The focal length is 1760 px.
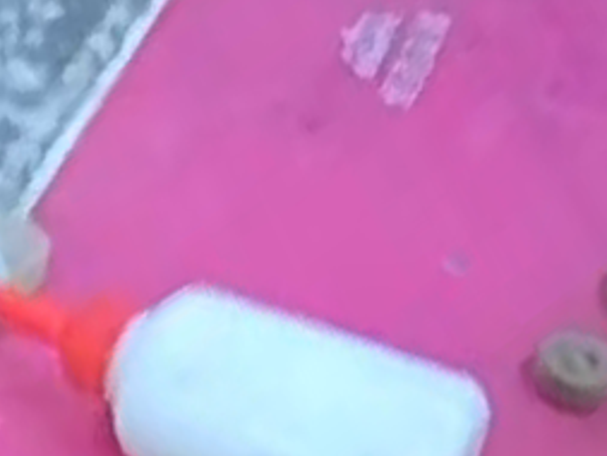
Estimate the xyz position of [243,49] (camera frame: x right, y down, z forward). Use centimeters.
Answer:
(-2.2, -6.6, 65.8)

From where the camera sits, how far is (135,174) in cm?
61.7

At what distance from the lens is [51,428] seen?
1.686ft

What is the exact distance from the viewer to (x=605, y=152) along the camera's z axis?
0.656 m

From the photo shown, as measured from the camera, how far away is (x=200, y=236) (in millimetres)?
603

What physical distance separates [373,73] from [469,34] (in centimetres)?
4.6

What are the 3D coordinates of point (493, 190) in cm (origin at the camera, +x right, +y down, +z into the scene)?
(6.5, -1.3, 63.1)

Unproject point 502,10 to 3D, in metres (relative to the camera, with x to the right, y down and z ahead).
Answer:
(0.076, -0.084, 0.710)

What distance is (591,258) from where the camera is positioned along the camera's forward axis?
615 mm

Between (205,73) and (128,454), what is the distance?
7.39 inches

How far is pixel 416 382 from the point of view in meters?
0.487

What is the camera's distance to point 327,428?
19.12 inches

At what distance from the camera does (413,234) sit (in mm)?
606

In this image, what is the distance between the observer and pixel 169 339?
1.629 feet
